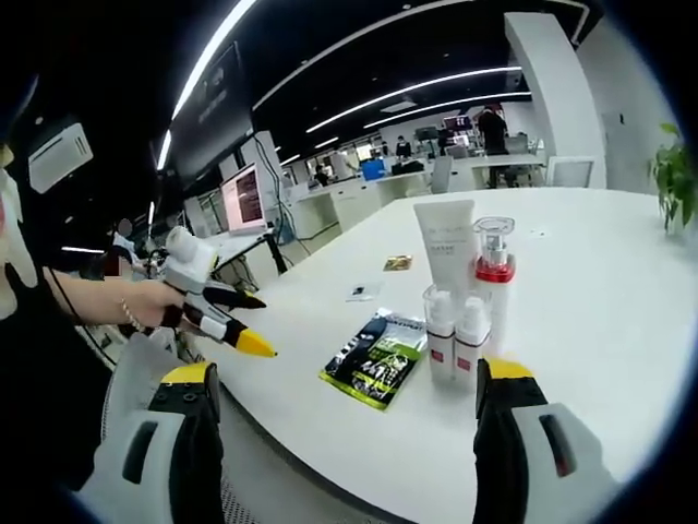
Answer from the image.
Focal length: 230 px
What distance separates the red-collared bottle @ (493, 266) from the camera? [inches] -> 6.9
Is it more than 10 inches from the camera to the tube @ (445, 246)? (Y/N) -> N.
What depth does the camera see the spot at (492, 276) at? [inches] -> 6.8
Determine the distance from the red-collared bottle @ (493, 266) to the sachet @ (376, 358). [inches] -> 7.6
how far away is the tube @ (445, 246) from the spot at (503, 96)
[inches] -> 249.6
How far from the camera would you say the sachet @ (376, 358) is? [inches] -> 11.5
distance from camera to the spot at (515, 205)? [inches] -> 25.0
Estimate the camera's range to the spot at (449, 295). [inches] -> 7.3
